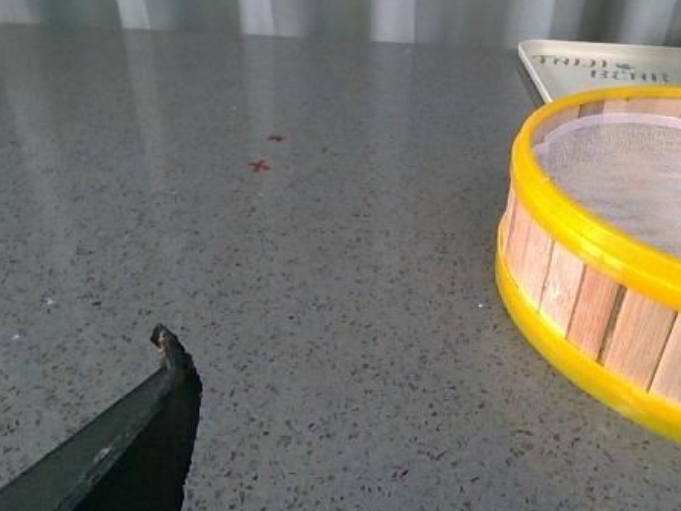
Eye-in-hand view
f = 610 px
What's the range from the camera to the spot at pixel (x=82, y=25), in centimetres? 73.7cm
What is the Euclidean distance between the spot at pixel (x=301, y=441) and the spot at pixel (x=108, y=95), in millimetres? 404mm
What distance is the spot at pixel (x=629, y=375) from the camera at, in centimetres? 21.4cm
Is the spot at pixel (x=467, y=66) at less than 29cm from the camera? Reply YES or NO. NO
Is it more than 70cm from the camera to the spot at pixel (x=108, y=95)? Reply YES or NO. NO
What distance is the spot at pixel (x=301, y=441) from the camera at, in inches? 8.5in
